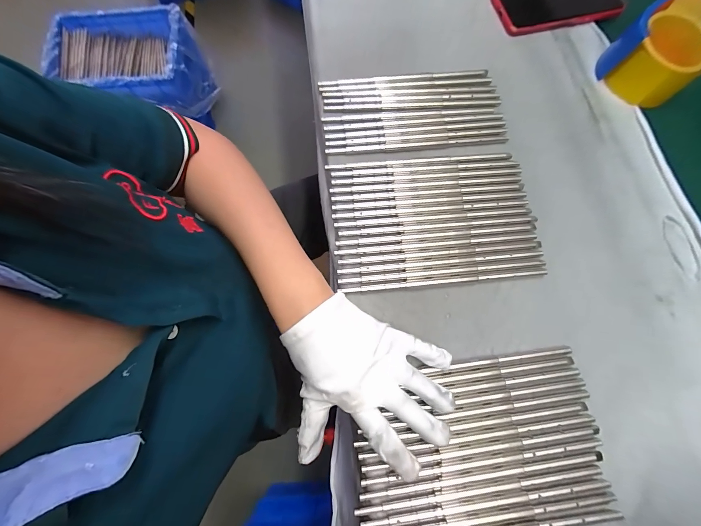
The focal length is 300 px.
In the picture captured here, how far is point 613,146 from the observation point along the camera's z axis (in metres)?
0.356

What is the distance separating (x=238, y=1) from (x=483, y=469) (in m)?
1.788

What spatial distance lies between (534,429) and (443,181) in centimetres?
25.7

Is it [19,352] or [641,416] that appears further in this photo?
[641,416]

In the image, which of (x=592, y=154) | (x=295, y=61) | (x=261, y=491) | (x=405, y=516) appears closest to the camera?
(x=405, y=516)

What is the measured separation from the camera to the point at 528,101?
36.8 centimetres

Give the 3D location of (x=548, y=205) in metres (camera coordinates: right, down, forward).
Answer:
(0.219, -0.064, 0.336)

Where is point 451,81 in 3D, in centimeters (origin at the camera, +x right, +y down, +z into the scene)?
(12.6, -22.5, 37.9)

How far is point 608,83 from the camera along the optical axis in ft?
1.256

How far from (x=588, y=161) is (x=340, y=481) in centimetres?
46.0

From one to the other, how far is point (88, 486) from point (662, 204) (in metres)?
0.520

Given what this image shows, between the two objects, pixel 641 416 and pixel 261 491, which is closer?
pixel 641 416

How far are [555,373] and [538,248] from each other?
125 millimetres

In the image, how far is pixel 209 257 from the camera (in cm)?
24.4

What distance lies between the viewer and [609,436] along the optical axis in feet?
0.887

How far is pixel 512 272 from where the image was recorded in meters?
0.314

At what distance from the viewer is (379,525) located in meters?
0.253

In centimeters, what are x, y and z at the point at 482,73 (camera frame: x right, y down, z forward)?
(16.5, -23.6, 38.0)

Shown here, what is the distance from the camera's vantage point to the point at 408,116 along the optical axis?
365mm

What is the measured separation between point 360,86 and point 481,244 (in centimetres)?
24.2

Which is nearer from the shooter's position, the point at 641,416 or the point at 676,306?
the point at 641,416

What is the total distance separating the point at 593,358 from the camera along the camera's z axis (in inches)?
11.44

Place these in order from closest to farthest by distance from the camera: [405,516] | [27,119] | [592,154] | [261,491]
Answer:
[27,119]
[405,516]
[592,154]
[261,491]
